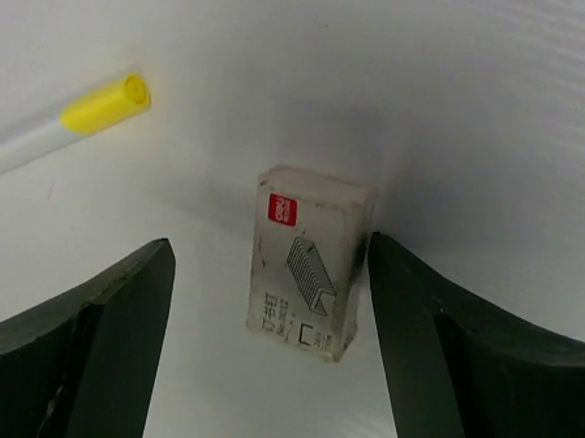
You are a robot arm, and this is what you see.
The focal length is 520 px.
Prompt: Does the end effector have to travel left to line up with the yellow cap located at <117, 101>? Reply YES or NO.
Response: YES

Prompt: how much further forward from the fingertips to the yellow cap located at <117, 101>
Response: 45 millimetres

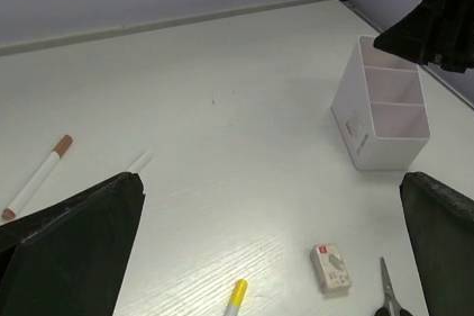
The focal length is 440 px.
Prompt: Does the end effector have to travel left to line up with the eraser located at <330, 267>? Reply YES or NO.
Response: NO

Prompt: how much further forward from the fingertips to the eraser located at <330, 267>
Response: 115 millimetres

